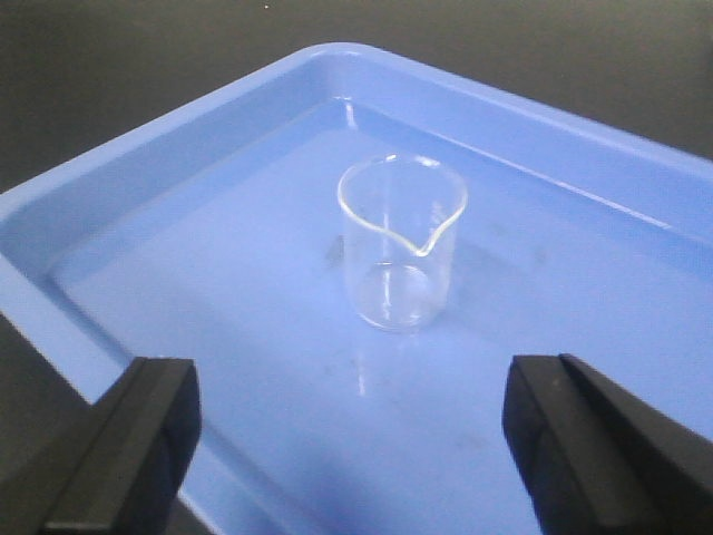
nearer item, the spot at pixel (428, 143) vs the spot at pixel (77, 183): The spot at pixel (77, 183)
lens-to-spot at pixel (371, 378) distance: 8.3in
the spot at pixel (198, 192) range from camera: 11.5in
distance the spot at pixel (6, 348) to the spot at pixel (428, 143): 9.1in
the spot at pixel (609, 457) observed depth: 3.2in
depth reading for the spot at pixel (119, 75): 15.7in
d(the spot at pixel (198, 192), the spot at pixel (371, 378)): 5.7in
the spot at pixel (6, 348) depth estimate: 8.7in
